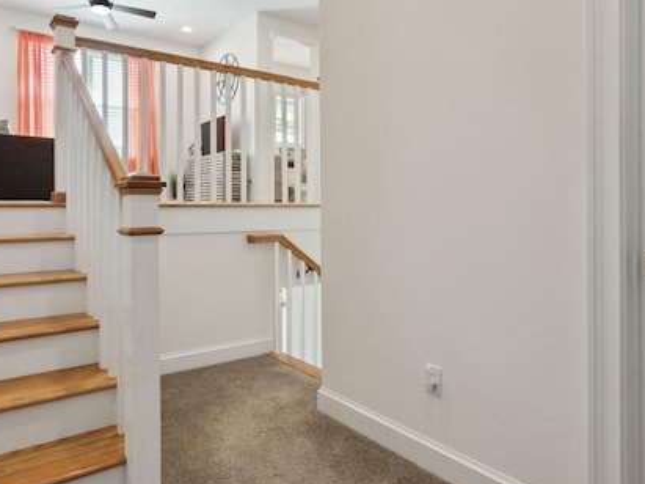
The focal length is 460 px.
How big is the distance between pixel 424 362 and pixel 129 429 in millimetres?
1099

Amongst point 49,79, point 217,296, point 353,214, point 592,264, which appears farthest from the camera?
point 49,79

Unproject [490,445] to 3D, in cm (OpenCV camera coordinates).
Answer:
(56, 68, 169)

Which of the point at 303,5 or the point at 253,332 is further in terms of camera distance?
the point at 303,5

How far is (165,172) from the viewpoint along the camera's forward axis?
300 centimetres

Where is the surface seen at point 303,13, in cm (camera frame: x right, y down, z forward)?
(-26, -307, 600)

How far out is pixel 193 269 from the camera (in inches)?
116

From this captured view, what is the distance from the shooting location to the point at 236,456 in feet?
6.30

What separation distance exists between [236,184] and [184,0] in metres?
2.58

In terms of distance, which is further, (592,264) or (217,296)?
(217,296)

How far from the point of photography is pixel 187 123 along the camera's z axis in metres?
6.56

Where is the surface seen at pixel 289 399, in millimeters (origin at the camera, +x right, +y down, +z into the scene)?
(-185, 826, 2508)

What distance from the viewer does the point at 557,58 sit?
4.66 feet

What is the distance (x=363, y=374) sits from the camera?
7.09 ft

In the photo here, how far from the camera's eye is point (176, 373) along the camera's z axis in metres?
2.86

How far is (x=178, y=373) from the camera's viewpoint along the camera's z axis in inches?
113

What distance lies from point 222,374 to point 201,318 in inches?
15.1

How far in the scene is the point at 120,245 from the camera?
1543mm

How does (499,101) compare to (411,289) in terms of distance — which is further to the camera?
(411,289)

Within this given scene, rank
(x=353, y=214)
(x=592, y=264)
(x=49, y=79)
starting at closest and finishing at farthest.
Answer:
(x=592, y=264)
(x=353, y=214)
(x=49, y=79)

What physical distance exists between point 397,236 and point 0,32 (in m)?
6.04

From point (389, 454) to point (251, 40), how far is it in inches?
216

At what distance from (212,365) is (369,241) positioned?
1535 mm
